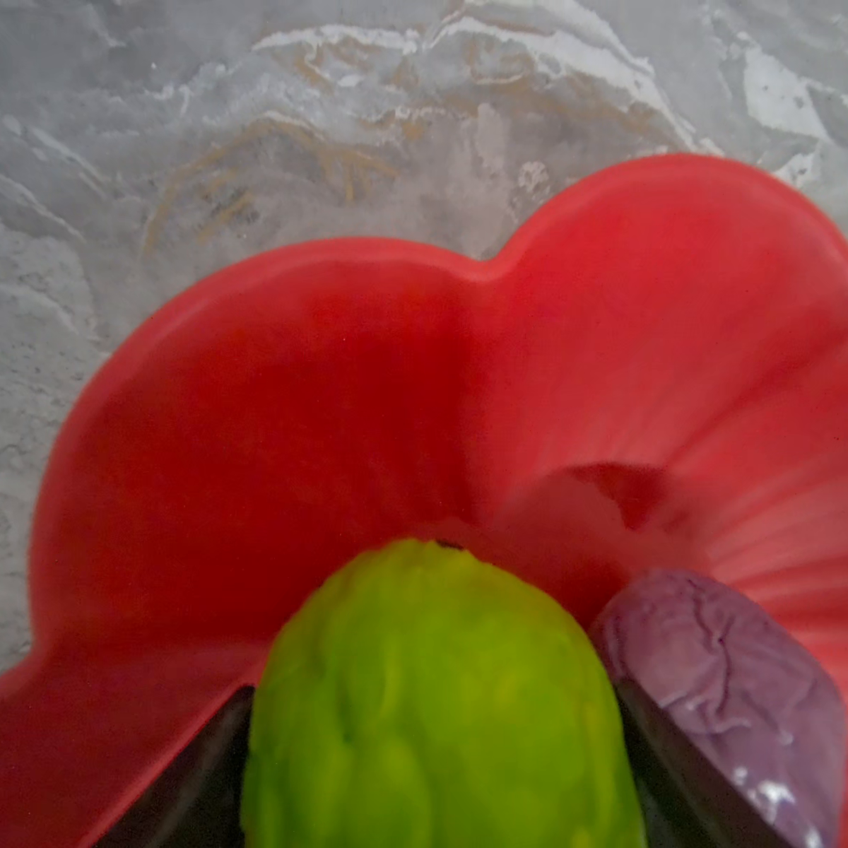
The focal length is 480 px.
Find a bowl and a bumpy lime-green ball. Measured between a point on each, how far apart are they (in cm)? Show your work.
Bowl: at (615, 401), depth: about 12.0 cm
Bumpy lime-green ball: at (436, 726), depth: about 6.4 cm
Gap across the image: about 6.4 cm
Depth gap = 12.0 - 6.4 = 5.6 cm
Distance = sqrt(gap across the image^2 + depth gap^2) = sqrt(6.4^2 + 5.6^2) = 8.5 cm
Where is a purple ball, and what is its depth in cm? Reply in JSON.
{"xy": [681, 634], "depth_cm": 9.7}
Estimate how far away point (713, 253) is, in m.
0.093
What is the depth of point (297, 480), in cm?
9.7
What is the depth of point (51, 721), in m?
0.075
